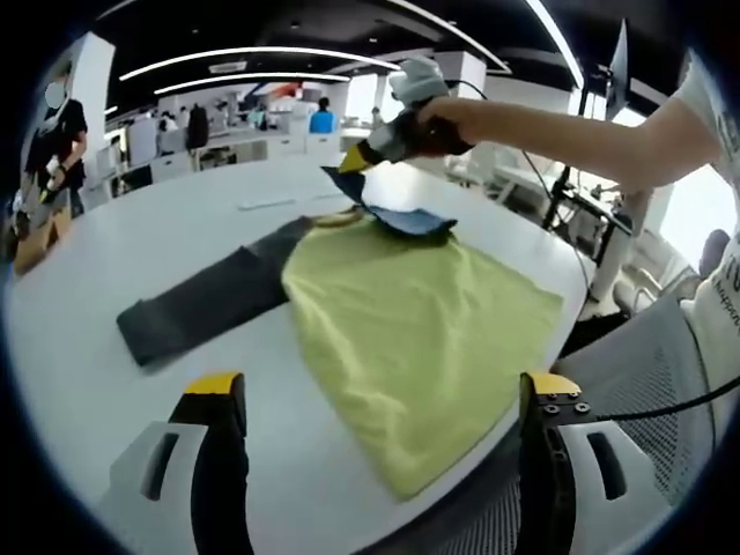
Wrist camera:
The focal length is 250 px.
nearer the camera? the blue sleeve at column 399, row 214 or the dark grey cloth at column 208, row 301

dark grey cloth

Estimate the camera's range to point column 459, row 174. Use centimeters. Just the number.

316.0

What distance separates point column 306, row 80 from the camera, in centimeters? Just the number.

478.5

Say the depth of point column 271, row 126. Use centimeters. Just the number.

439.4

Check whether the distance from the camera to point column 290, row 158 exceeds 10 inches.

Yep

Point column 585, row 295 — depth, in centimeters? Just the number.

35.7

